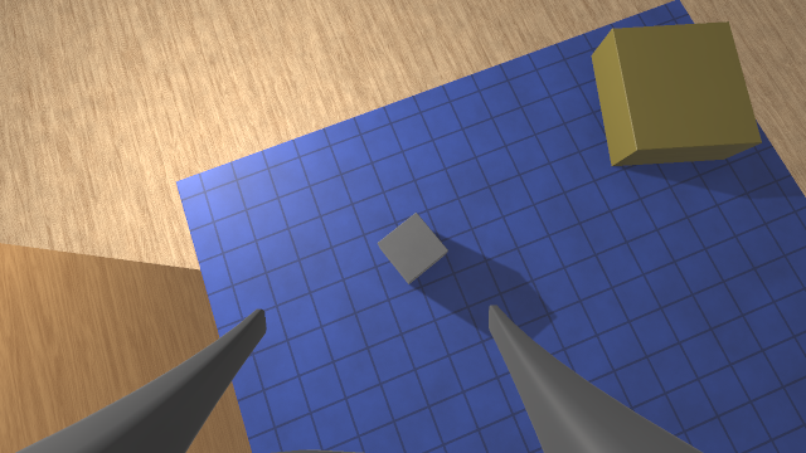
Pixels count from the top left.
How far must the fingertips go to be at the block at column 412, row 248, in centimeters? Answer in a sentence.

The gap between the jaw tips and the block at column 412, row 248 is about 27.6 cm.

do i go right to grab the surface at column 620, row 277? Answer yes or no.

yes

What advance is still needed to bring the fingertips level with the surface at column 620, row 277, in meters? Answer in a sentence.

Depth-wise, along the approach, the surface at column 620, row 277 lies in front of the fingers by 0.306 m.

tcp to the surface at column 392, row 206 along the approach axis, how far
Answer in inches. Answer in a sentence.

Moving straight along its axis, the tool tip reaches the level of the surface at column 392, row 206 after 13.7 in.

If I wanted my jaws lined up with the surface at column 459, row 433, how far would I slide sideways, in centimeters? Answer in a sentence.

For the fingers to line up with the surface at column 459, row 433, the hand should shift 7.6 cm to the right.

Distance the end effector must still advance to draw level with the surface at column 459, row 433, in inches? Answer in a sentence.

Along the gripper's pointing direction, the surface at column 459, row 433 lies ahead of the fingertips by 9.2 in.

